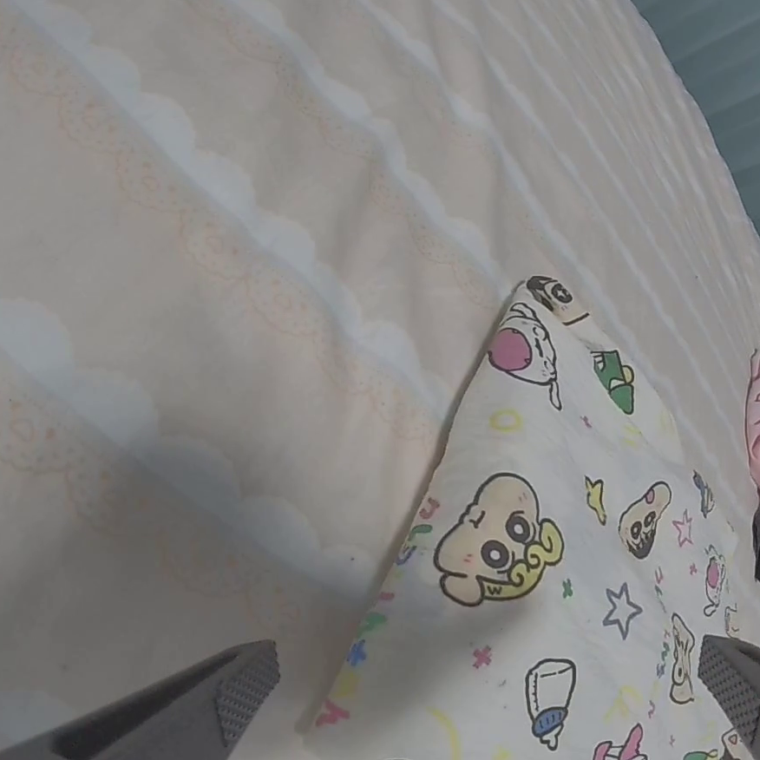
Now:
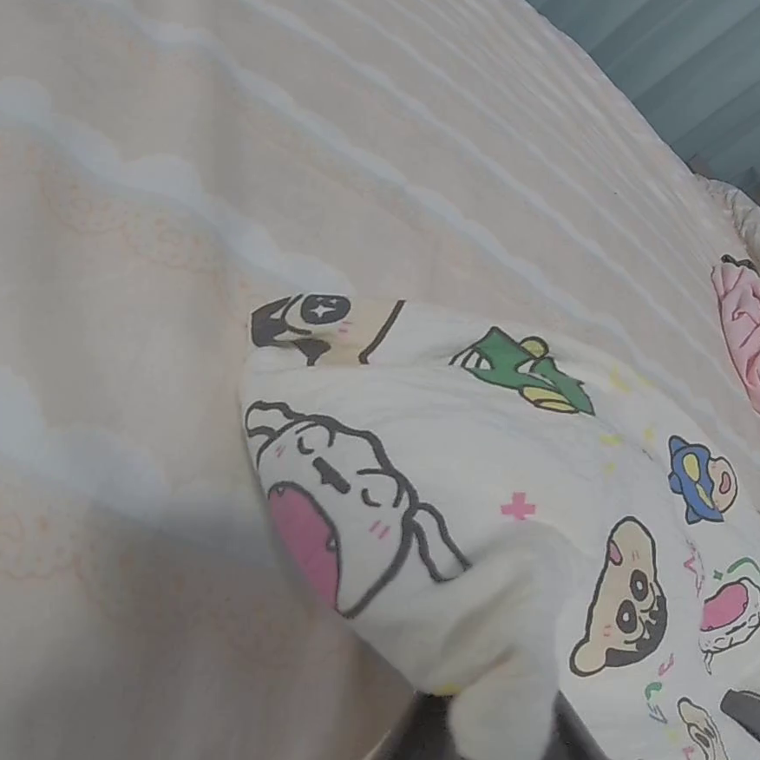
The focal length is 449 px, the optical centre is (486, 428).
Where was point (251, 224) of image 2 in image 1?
[509, 280]
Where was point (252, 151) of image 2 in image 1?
[509, 226]
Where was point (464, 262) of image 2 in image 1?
[598, 325]
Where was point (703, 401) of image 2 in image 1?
[712, 456]
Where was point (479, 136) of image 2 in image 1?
[619, 223]
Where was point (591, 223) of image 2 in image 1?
[673, 303]
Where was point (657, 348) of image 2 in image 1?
[692, 408]
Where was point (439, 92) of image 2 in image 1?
[601, 180]
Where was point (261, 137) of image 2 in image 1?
[513, 215]
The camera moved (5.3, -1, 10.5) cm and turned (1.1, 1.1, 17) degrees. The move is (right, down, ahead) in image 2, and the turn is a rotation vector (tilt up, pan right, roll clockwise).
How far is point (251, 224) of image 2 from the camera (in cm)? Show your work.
In image 1: (509, 280)
Lens distortion: too large to triangulate
Estimated depth ≈ 11.3 cm
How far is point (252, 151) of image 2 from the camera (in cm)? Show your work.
In image 1: (509, 226)
Lens distortion: too large to triangulate
Estimated depth ≈ 12.3 cm
